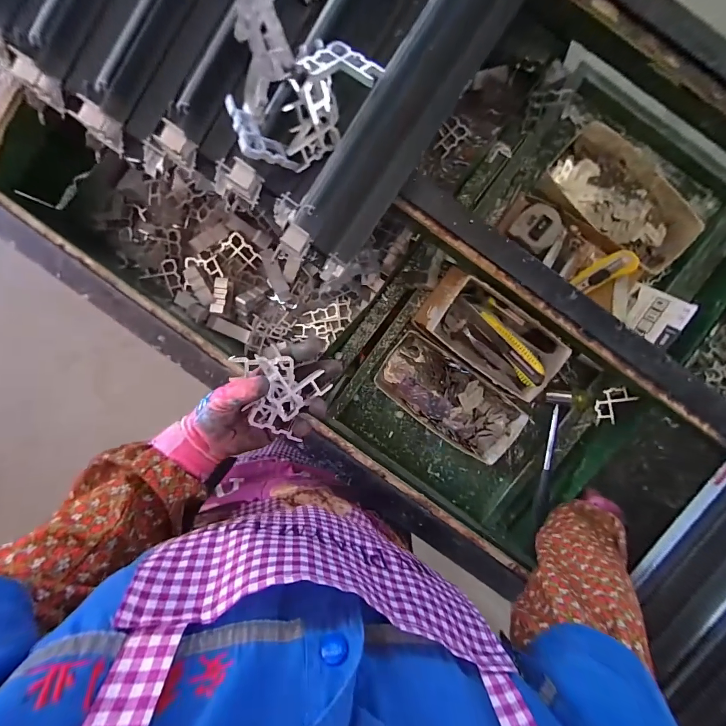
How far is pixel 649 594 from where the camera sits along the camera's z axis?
1.405 ft

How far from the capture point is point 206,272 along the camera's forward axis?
0.57m

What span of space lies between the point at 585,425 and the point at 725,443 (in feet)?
0.57

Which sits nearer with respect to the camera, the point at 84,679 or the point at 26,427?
the point at 84,679

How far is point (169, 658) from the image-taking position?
0.523ft

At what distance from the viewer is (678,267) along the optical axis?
1.849ft

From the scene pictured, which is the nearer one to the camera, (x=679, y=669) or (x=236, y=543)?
(x=236, y=543)

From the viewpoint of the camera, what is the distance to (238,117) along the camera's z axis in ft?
1.13

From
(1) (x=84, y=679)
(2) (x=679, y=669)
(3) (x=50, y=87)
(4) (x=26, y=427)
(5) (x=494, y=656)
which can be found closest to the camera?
(1) (x=84, y=679)

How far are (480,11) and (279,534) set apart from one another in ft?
1.77

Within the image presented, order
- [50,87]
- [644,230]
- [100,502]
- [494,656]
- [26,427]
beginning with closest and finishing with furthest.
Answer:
[494,656] < [100,502] < [50,87] < [644,230] < [26,427]

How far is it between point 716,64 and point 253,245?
2.042ft

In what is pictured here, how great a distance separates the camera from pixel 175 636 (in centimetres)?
16.8

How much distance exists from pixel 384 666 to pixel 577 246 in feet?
1.88

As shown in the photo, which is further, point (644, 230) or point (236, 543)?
point (644, 230)

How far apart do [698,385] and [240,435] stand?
0.54 metres

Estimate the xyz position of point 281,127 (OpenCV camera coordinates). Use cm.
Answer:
(-8.8, -25.5, 37.7)

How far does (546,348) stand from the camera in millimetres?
545

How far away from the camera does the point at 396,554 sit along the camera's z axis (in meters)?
0.27

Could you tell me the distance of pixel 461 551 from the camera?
0.45m

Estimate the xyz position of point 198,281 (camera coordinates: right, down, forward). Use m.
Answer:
(-0.263, -0.130, 0.555)

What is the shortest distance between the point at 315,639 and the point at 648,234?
71.4 centimetres

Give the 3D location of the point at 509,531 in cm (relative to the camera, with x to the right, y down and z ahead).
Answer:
(25.7, 29.5, 61.1)
